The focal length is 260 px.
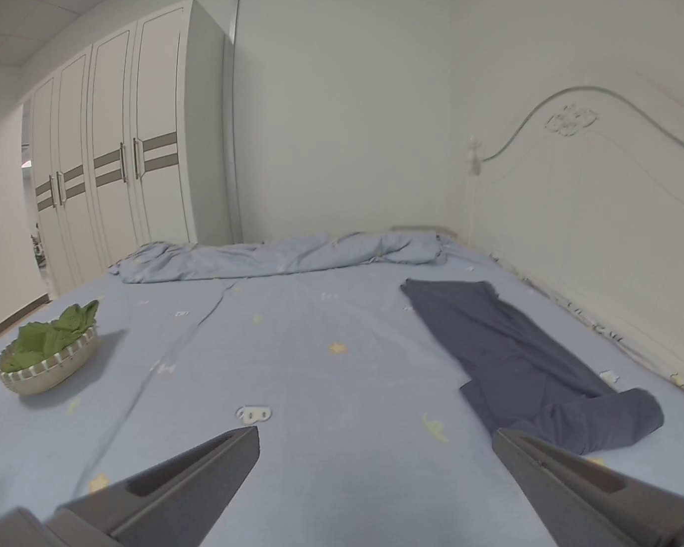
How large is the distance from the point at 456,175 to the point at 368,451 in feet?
5.642

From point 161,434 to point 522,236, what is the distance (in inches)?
44.59

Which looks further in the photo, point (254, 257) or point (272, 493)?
point (254, 257)

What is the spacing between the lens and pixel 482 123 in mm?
1118

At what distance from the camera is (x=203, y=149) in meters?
1.462

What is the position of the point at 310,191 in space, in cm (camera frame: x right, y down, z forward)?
(-22.8, -59.0, 185.6)

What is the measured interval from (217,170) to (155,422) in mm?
1753

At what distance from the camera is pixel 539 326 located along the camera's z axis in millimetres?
479

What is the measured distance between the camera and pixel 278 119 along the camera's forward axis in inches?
66.80

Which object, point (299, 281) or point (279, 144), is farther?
point (279, 144)

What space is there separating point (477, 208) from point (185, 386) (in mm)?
1357

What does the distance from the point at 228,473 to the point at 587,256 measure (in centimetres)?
84.5

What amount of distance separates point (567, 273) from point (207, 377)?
36.82 inches

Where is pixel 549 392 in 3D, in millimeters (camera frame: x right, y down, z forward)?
(304, 167, 279)

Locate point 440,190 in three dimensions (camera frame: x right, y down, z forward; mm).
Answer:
(721, -635, 1829)

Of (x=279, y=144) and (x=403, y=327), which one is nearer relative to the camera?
(x=403, y=327)

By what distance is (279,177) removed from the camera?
1.827 meters

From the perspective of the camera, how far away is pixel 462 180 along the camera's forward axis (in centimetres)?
144.6

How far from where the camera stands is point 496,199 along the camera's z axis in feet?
3.332

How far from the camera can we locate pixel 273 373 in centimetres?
39.5

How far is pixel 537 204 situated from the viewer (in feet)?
2.430

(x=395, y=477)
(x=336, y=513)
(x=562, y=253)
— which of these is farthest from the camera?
(x=562, y=253)

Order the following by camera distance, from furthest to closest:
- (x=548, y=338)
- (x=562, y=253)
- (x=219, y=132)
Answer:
(x=219, y=132)
(x=562, y=253)
(x=548, y=338)
